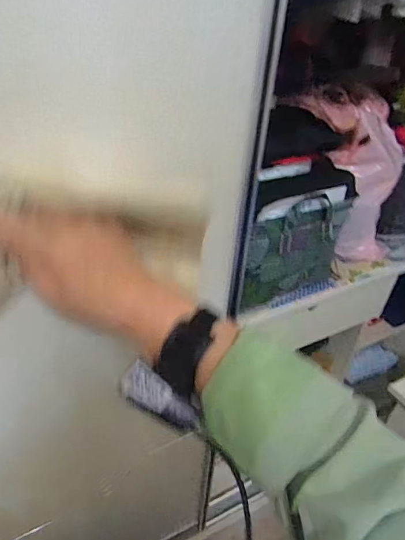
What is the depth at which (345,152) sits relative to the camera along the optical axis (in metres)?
0.834

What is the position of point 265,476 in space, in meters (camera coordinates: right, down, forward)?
(0.048, 0.159, 0.319)

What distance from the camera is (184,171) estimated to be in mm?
429

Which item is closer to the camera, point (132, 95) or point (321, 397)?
point (321, 397)

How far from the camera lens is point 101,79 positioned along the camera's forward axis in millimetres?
359

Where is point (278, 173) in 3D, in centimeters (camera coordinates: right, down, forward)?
(12.2, -15.4, 71.5)

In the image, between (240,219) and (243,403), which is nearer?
(243,403)

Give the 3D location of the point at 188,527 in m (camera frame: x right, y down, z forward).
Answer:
(-0.031, 0.607, 0.960)

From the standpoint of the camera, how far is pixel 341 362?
4.052ft

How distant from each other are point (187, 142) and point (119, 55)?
95 mm

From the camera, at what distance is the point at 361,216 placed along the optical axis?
891mm

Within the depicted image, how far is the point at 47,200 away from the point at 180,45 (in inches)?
7.01

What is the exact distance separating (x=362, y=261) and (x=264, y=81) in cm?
61.3

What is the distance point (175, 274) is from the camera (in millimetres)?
441

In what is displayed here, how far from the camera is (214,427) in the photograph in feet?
1.126

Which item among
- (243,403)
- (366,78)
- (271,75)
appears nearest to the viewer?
(243,403)

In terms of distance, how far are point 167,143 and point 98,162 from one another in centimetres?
7.3

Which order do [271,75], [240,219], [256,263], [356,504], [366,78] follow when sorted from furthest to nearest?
[366,78], [256,263], [240,219], [271,75], [356,504]

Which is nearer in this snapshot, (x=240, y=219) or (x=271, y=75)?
(x=271, y=75)

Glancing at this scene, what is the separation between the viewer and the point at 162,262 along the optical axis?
16.94 inches

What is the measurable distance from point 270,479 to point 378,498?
8.7 cm

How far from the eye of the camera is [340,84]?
936 millimetres

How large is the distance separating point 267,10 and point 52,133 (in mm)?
211
